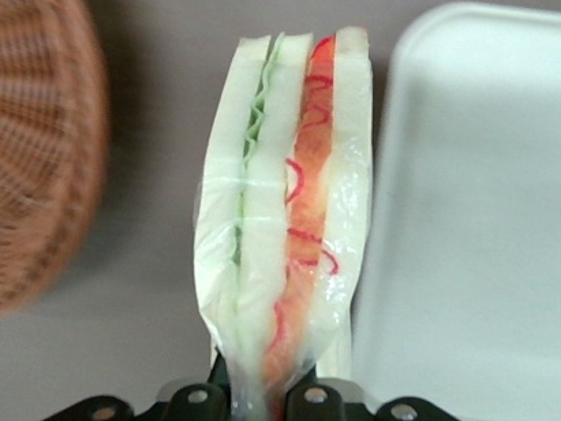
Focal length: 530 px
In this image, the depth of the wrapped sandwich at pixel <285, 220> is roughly 0.140 m.
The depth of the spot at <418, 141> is 0.278 m.
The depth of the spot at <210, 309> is 0.136 m.
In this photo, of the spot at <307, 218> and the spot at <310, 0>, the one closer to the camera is the spot at <307, 218>.
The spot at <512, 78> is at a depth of 0.257 m.
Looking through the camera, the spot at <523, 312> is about 0.304 m away.
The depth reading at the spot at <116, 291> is 0.353 m.
